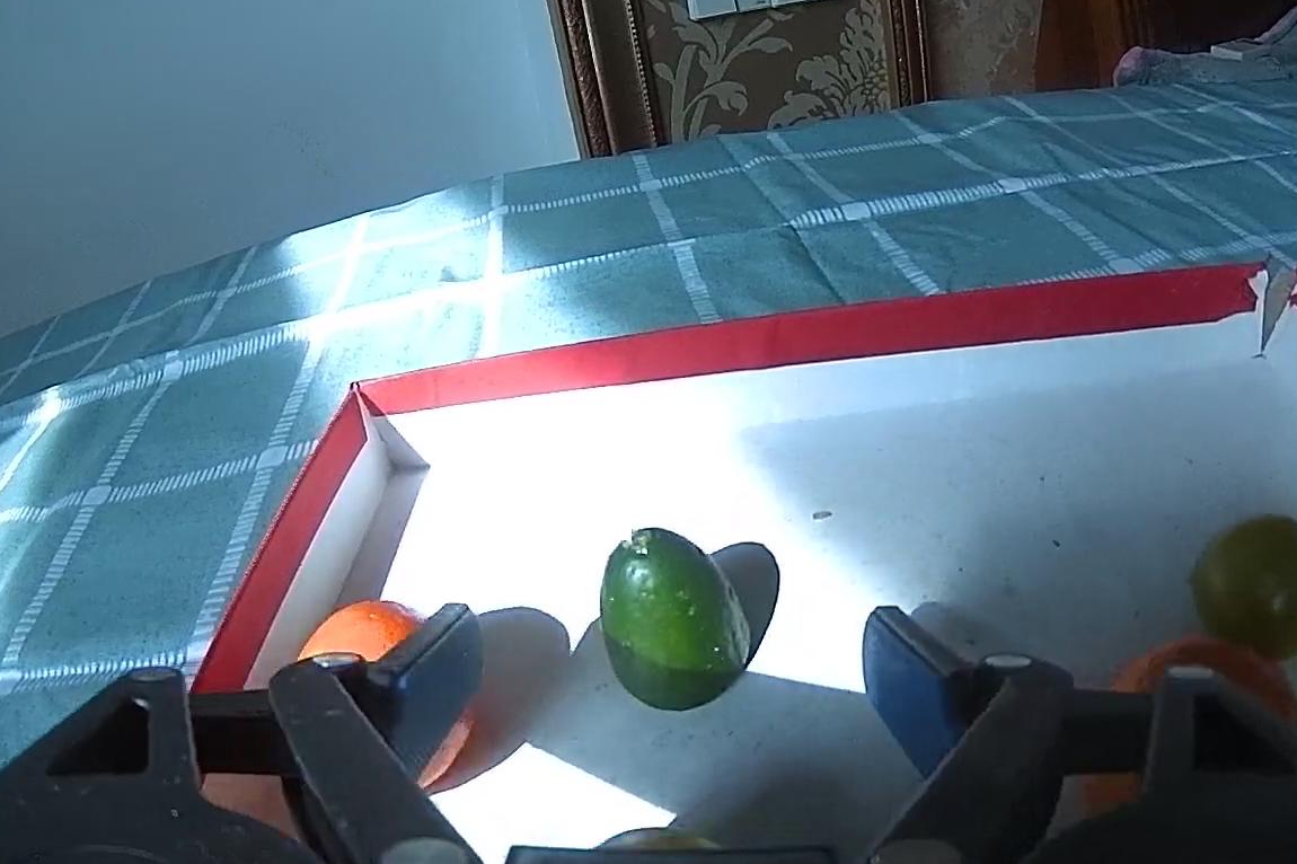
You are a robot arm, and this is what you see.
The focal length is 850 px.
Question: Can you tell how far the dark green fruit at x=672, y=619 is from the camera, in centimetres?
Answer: 16.6 centimetres

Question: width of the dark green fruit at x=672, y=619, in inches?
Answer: 1.1 inches

